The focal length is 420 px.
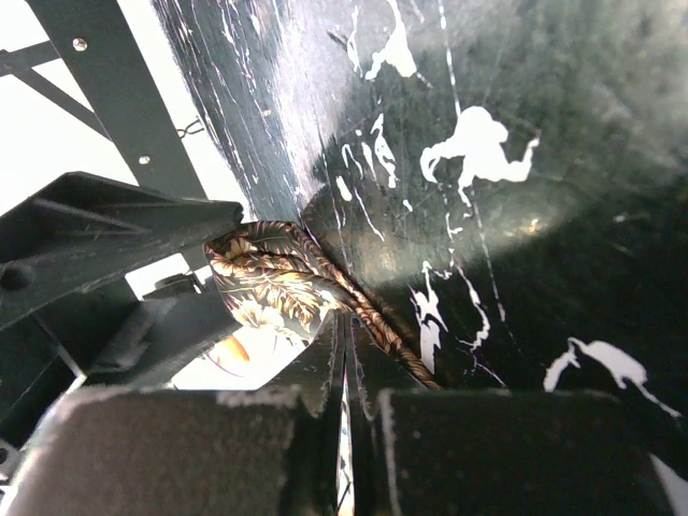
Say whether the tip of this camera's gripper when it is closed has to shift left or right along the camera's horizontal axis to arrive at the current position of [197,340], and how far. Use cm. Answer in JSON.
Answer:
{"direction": "left", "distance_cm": 6.6}

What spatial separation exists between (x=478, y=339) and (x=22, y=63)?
1.157ft

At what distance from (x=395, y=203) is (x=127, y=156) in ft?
1.110

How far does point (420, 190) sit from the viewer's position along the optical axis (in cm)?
7.0

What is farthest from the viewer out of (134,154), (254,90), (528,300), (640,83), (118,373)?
(134,154)

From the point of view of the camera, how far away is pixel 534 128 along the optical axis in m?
0.043

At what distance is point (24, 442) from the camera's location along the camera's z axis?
6.58 inches

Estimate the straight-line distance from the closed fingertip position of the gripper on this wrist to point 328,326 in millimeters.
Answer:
23

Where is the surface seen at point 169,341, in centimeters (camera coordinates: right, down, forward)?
(-8.2, 3.6, 19.2)

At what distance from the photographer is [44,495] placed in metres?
0.030

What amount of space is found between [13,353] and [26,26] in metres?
0.236

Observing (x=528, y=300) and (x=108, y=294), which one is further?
(x=108, y=294)

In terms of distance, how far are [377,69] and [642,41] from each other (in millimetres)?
41

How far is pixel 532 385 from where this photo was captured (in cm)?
6.7

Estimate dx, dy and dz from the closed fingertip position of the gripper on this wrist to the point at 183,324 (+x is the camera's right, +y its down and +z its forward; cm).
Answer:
(-7.5, 0.9, 4.7)

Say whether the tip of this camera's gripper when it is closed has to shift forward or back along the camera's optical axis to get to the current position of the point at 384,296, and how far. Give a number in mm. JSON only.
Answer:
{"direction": "back", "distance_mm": 34}

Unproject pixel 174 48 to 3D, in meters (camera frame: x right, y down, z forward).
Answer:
(-0.121, -0.148, 0.289)

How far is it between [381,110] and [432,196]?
17mm

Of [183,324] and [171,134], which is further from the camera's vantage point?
[171,134]

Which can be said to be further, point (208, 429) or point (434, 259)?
point (434, 259)

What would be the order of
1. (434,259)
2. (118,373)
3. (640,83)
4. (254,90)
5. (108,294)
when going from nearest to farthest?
1. (640,83)
2. (434,259)
3. (254,90)
4. (118,373)
5. (108,294)

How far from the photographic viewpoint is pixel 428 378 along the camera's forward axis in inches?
4.36

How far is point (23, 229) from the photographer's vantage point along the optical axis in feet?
0.451

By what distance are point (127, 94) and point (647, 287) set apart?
0.367 meters

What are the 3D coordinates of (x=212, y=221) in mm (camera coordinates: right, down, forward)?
(-51, -15, 159)

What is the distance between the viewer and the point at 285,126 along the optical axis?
0.127 m

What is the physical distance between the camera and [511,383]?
7.3 centimetres
